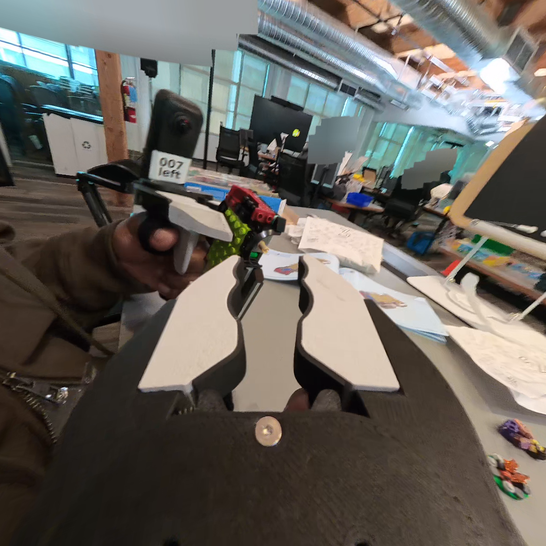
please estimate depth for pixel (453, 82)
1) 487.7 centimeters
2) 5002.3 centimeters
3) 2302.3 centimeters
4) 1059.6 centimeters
1) 487.7 centimeters
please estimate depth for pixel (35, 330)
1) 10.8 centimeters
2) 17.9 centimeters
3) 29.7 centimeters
2) 17.9 centimeters
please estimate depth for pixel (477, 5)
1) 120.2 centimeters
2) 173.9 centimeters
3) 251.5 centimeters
3) 251.5 centimeters
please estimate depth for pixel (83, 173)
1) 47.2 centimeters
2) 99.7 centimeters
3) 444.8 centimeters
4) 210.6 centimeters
1) 47.2 centimeters
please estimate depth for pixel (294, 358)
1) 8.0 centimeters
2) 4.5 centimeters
1) 8.0 centimeters
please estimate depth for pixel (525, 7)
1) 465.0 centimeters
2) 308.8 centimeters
2) 308.8 centimeters
